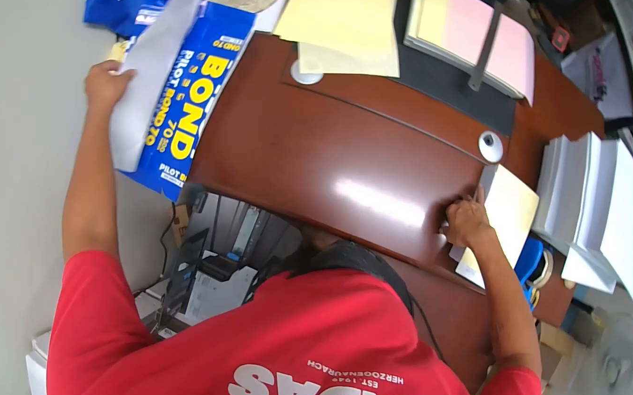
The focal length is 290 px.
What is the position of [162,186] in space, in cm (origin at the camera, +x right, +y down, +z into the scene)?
(-35.0, -3.2, 59.6)

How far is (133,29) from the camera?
0.511m

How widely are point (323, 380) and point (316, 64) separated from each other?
58.1 cm

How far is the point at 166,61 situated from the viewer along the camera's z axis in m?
0.522

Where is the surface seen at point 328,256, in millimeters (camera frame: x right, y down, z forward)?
(21, 104, 507)

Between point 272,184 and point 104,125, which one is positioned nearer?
point 104,125

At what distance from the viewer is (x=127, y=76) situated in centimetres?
41.2

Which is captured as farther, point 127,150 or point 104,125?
point 127,150

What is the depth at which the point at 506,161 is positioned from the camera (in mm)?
567

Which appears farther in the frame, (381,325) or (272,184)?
(272,184)

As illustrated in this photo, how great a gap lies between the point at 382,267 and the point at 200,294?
0.715 metres

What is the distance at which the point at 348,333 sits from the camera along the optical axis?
11.01 inches

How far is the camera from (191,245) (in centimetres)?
89.9

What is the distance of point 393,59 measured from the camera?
0.571 metres

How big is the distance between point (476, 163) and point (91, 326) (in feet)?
2.345

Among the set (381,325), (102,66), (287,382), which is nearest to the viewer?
(287,382)

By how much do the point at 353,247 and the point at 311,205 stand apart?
154 millimetres

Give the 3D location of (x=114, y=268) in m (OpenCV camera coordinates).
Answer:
(-0.206, 0.070, 0.237)

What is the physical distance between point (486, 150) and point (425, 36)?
0.279 m

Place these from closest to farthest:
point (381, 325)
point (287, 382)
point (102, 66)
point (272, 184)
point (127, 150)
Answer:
point (287, 382)
point (381, 325)
point (102, 66)
point (127, 150)
point (272, 184)

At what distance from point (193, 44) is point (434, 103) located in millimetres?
564

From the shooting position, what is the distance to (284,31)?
22.91 inches

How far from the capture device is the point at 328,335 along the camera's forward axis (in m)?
0.263
